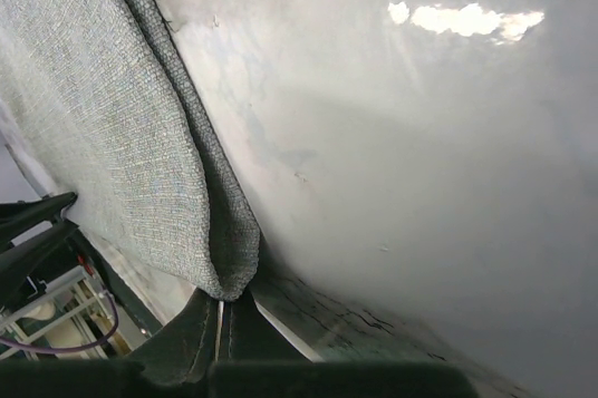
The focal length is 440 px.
fingertip plane to the cloth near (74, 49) - 6 cm
the cloth L/R of the gripper - left
